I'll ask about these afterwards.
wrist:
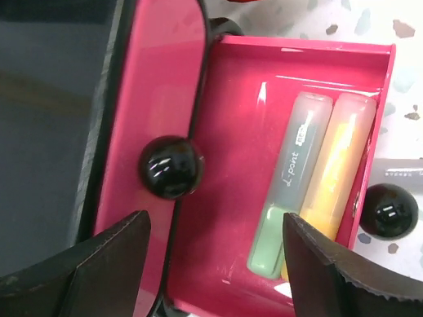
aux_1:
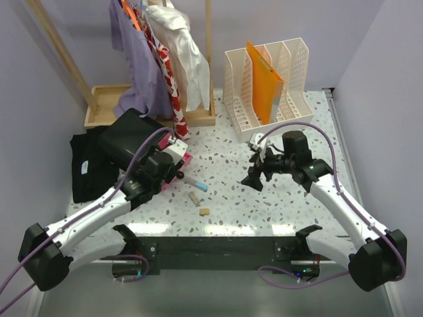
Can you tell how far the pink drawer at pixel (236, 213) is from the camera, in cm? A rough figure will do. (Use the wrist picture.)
21
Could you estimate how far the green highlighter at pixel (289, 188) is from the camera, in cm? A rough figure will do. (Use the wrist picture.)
19
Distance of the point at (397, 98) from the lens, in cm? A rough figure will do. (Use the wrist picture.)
24
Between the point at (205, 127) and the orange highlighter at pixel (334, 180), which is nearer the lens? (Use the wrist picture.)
orange highlighter at pixel (334, 180)
